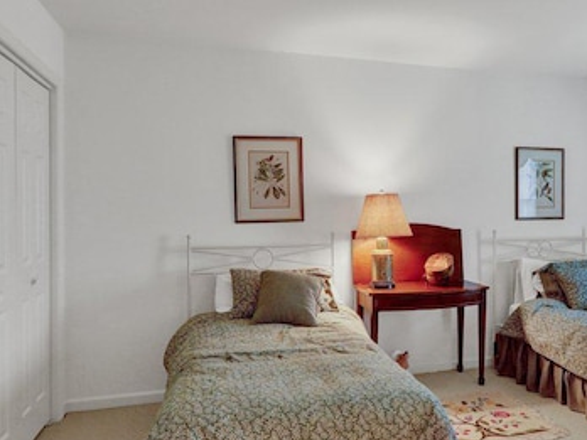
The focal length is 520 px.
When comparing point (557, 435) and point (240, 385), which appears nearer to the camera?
point (240, 385)

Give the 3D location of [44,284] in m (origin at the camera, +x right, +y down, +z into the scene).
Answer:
(-1.48, 0.39, 3.53)

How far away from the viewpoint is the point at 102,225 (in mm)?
3847

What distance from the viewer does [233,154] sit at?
396 cm

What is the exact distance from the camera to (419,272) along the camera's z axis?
4.12m

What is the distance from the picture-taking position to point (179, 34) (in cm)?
370

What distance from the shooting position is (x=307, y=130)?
13.2 ft

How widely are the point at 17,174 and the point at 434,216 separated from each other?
9.31 feet

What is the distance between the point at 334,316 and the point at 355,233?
875mm

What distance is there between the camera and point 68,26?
12.1 feet

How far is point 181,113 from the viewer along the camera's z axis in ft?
12.9

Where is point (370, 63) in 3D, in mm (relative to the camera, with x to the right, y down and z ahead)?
(626, -1251, 4099)

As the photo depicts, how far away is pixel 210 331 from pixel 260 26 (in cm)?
195

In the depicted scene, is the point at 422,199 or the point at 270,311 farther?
the point at 422,199

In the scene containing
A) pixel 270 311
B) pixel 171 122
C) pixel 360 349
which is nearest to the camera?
pixel 360 349

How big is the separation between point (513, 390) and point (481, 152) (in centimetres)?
196

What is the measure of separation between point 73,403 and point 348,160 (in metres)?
2.55

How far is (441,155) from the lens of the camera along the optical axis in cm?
421

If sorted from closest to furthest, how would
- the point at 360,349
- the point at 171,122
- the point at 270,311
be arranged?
the point at 360,349, the point at 270,311, the point at 171,122

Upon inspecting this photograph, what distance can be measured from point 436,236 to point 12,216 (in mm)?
2825

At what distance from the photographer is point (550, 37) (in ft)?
11.1

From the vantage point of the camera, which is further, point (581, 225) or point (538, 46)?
point (581, 225)

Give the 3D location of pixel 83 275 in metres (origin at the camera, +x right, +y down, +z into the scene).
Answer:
(-1.37, 0.38, 3.84)
